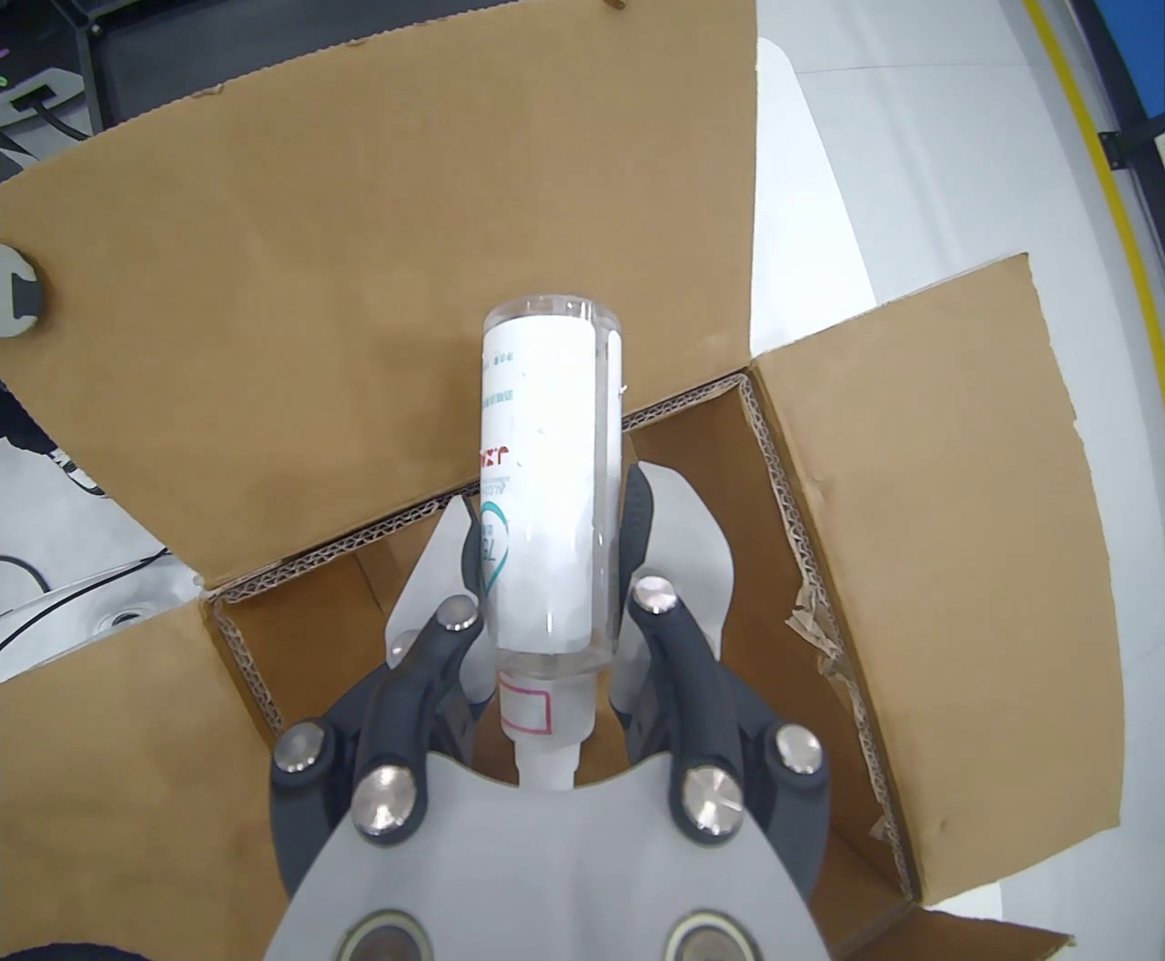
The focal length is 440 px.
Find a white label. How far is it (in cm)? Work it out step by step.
Pixel: (545, 428)
Edge pixels: (536, 652), (539, 317)
Size in the image = √((539 - 536)² + (652 - 317)²) = 335 px
Physical size ≈ 7.8 cm
Depth = focal length × physical size / size in the image = 440 × 7.8 / 335 = 10.2 cm
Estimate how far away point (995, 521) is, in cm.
18.9
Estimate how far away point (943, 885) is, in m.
0.207
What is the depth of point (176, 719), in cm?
14.4
